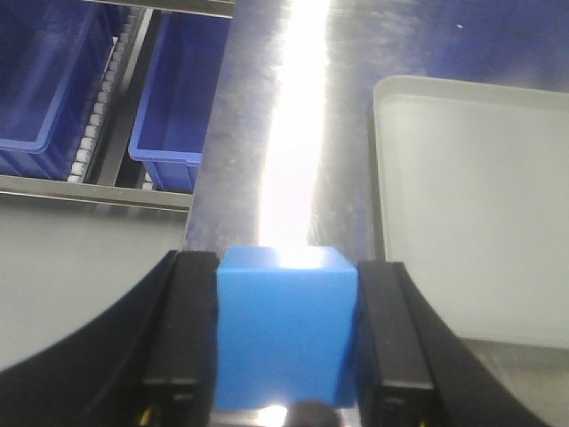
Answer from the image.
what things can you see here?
there's a blue block between black gripper fingers, a pale grey tray, some blue bins and a strip of small rollers on a metal rack.
Which is farther away in this picture, the steel table located at 259,116 or the white roller track located at 99,116?
From the camera's viewpoint, the farther of the steel table located at 259,116 and the white roller track located at 99,116 is the white roller track.
how far away is the point at 108,133 from the camera in this shot
Give it in cm.
Looking through the camera, the point at 108,133 is about 106.5 centimetres away.
what depth is the grey tray located at 471,205 at
Give it in cm.
The grey tray located at 471,205 has a depth from the camera of 34.1 centimetres.
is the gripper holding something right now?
yes, it's holding something
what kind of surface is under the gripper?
a shiny metal work surface
